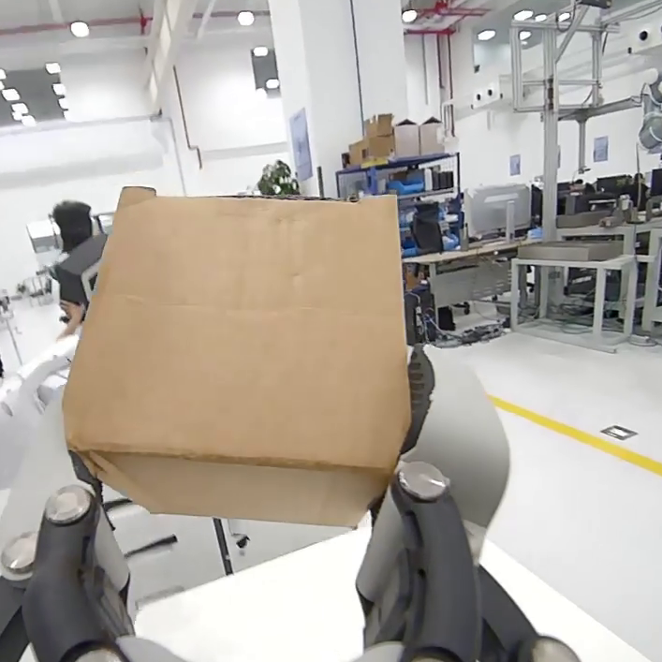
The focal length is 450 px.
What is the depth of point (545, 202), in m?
3.736
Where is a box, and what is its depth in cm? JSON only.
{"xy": [431, 137], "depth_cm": 488.3}
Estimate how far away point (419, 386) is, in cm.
10.3
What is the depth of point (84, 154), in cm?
629.7
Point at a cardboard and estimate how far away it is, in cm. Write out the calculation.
Location: (240, 377)
Opposite edges: (77, 351), (404, 363)
Apparent size = √((404 - 77)² + (363 - 351)²) = 327 px
Real size ≈ 7.6 cm
Distance = focal length · real size / apparent size = 450 · 7.6 / 327 = 10.5 cm
